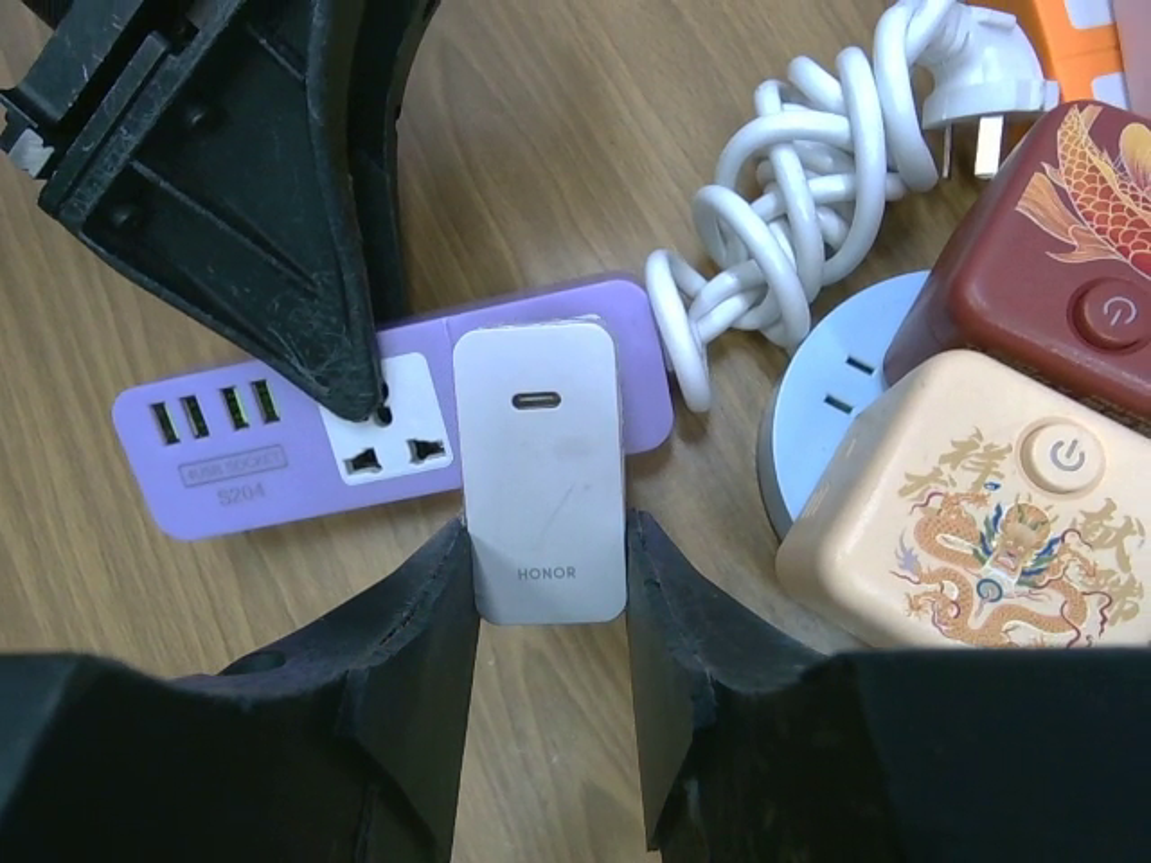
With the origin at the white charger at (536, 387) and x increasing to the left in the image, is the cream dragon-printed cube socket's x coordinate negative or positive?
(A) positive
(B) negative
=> B
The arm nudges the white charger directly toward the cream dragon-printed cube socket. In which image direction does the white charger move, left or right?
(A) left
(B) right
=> B
